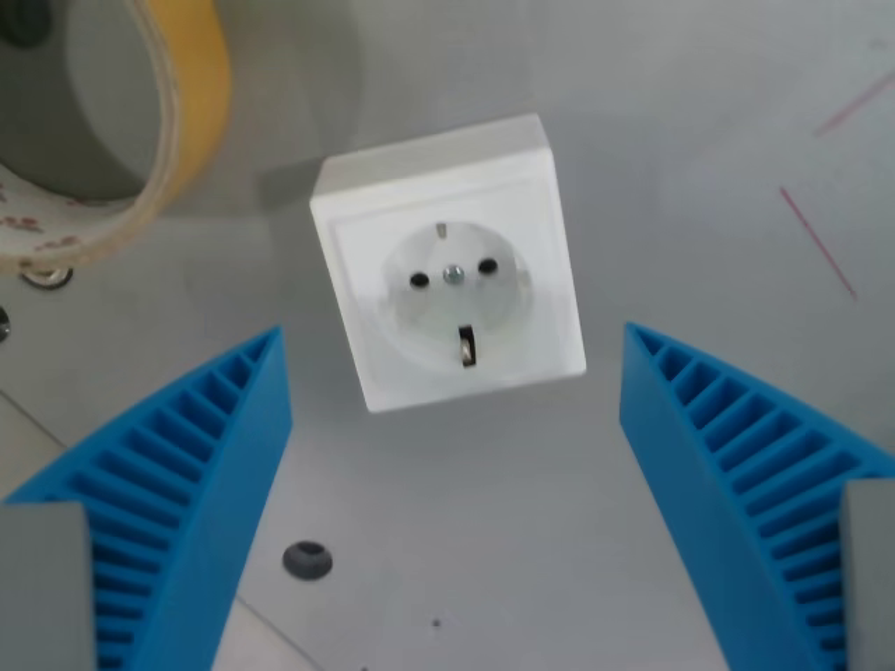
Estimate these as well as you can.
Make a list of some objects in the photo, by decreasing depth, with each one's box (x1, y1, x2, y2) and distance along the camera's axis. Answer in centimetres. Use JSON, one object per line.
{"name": "white power socket", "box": [310, 115, 586, 412], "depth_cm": 22.8}
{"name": "yellow tape roll", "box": [0, 0, 231, 273], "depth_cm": 22.6}

